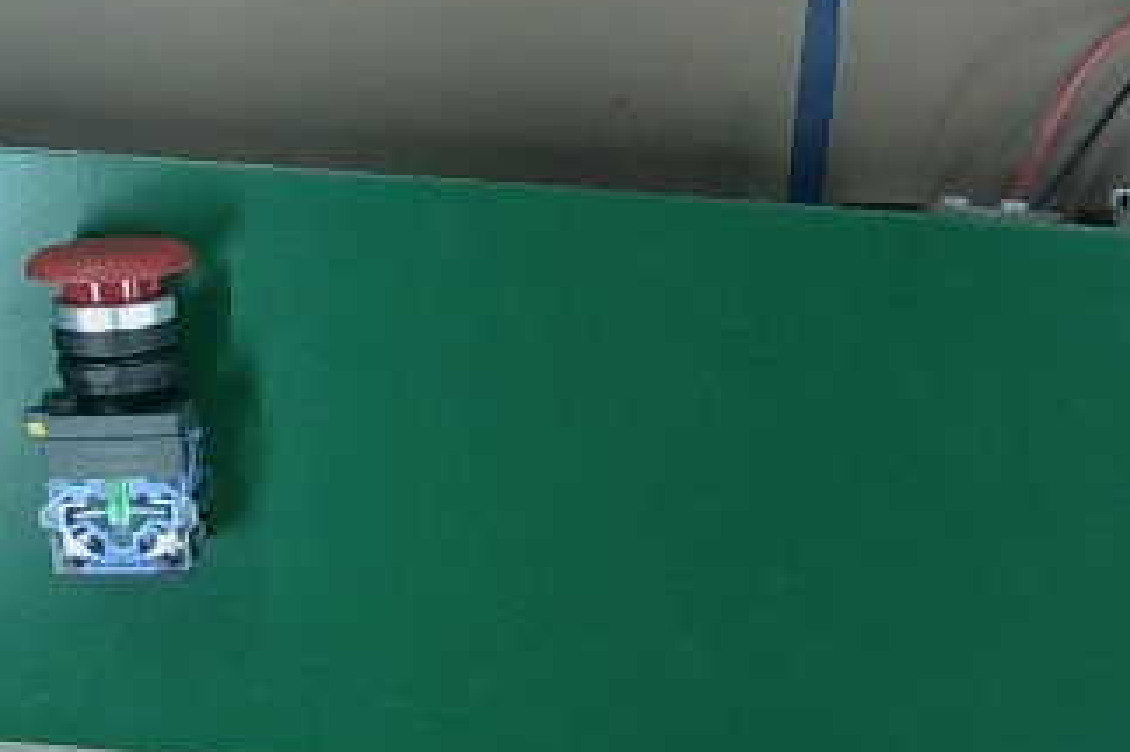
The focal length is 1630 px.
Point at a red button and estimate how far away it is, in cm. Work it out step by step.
Position in the image: (92, 271)
Endpoints: (26, 272), (173, 272)
Apparent size = 173 - 26 = 147 px
Physical size: about 3.4 cm
Distance = focal length * physical size / apparent size = 1630 * 3.4 / 147 = 37.7 cm
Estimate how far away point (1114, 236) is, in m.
0.393
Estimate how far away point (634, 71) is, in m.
0.462
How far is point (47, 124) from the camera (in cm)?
46.7
